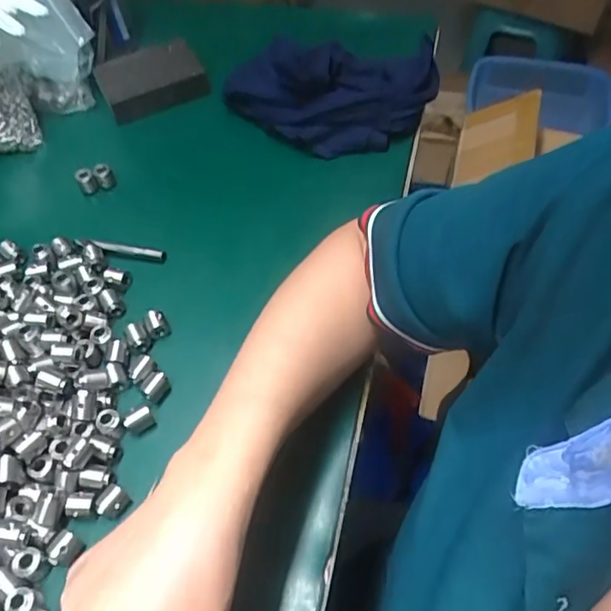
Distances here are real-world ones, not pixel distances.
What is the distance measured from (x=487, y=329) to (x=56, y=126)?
509 mm

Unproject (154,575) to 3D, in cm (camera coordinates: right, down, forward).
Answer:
(-6.5, 11.6, 25.0)

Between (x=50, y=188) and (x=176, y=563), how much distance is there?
0.488m

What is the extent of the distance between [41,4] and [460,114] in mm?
1135

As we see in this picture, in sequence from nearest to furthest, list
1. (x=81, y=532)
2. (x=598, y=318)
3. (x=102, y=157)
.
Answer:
(x=598, y=318), (x=81, y=532), (x=102, y=157)

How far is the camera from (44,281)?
0.461 m

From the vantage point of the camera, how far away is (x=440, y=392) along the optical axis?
0.558 metres

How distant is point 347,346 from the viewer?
0.346 m

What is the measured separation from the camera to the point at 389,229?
1.097 ft

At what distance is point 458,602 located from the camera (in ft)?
0.832

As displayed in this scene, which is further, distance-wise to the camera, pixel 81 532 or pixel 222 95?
pixel 222 95

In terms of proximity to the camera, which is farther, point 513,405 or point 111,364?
point 111,364

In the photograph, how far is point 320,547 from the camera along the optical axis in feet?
1.137

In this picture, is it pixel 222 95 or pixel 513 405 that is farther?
pixel 222 95

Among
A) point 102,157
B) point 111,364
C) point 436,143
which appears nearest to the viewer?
point 111,364

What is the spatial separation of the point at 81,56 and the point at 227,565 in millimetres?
545

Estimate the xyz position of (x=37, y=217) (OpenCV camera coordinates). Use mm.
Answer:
(-293, -96, 637)

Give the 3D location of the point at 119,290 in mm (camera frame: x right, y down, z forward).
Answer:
(-147, -12, 463)

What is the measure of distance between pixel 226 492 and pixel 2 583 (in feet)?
0.541

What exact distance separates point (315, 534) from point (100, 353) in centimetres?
20.1

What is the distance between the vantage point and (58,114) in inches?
23.31

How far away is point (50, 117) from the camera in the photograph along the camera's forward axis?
59.2 cm

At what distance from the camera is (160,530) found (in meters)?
0.264
